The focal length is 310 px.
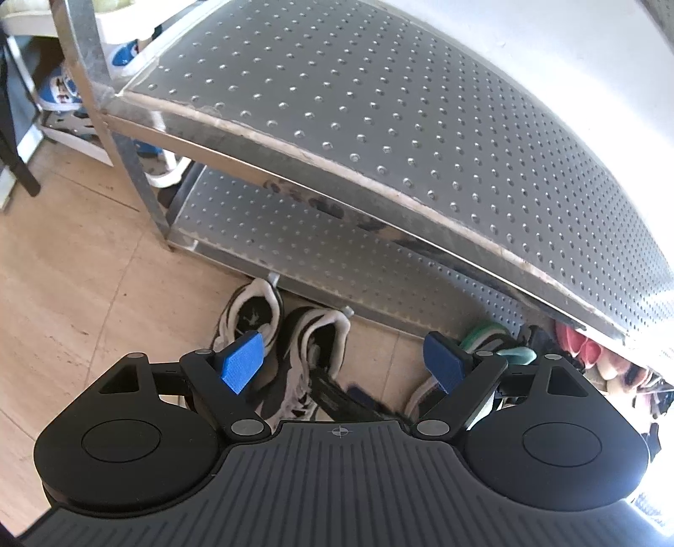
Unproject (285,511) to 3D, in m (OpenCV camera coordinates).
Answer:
(-0.009, 0.040, 0.041)

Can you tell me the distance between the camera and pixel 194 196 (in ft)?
1.35

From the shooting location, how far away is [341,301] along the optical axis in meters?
0.47

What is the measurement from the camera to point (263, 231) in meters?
0.44

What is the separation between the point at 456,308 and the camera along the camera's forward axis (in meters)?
0.52

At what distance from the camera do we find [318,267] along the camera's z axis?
0.46 m

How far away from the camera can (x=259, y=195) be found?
445mm

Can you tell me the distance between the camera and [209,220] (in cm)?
41.4

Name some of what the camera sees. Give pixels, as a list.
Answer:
- green-soled shoe [485,337]

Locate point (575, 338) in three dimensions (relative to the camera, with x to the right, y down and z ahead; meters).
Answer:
(0.532, 0.152, 0.571)

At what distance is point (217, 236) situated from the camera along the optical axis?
417 millimetres

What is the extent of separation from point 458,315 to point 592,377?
516mm

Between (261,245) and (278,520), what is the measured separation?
417 millimetres
